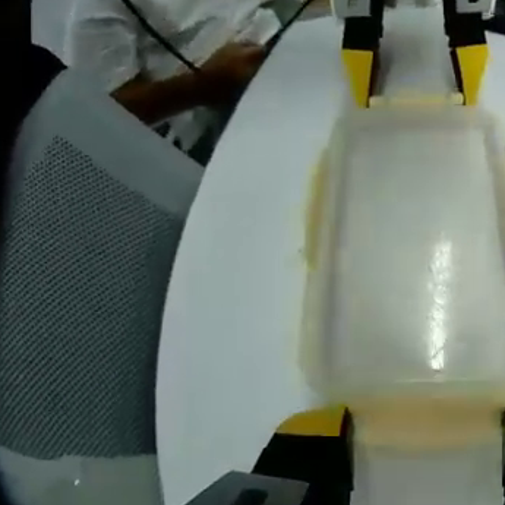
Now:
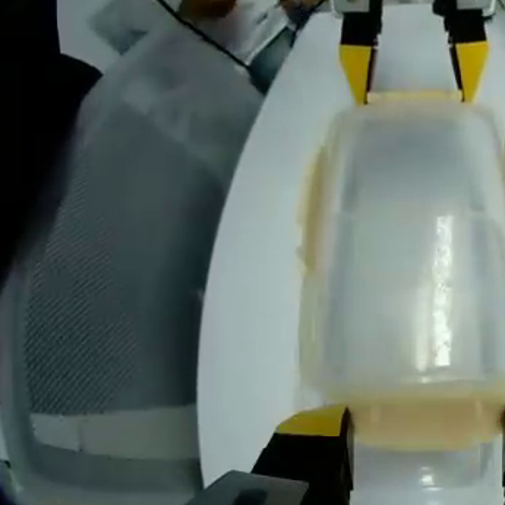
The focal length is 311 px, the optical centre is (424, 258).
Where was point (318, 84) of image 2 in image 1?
[276, 153]
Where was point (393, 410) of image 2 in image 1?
moved
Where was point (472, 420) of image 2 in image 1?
moved
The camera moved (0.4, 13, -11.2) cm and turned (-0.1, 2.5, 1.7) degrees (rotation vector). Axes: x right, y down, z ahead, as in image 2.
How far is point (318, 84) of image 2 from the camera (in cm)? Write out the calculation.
In image 1: (276, 153)
Lens distortion: too large to triangulate
Depth by eye ~ 30.9 cm
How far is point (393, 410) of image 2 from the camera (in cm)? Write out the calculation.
In image 1: it moved, so can't triangulate
Depth by eye ~ 11.5 cm
